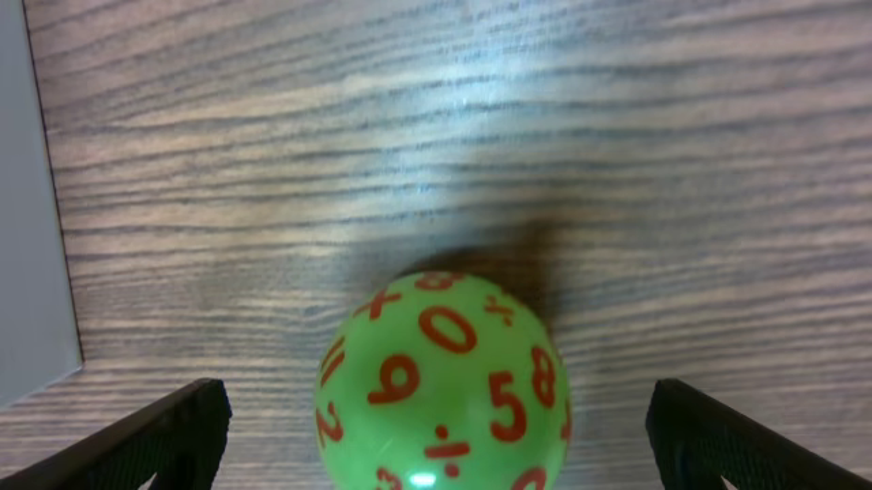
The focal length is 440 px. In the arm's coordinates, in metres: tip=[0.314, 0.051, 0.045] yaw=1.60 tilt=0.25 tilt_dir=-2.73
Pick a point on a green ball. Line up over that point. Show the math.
Green ball: pixel (443, 413)
Going straight down, the gripper lands at: (431, 405)
Offset right in the picture ≈ 0.004 m
Offset up in the picture ≈ 0.004 m
Picture right, in the arm's axes = (cos(yaw), sin(yaw)) = (cos(1.60), sin(1.60)) = (-0.029, 1.000)
Picture up, in the arm's axes = (-sin(yaw), cos(yaw)) = (-1.000, -0.029)
Move = offset right · picture right + offset up · picture up = 0.004 · (-0.029, 1.000) + 0.004 · (-1.000, -0.029) = (-0.004, 0.004) m
New position = tip + move = (0.314, 0.051) + (-0.004, 0.004) = (0.310, 0.055) m
Length of the move = √((-0.004)² + 0.004²) = 0.006 m
Already lined up (within 0.02 m)? 0.006 < 0.02, so yes
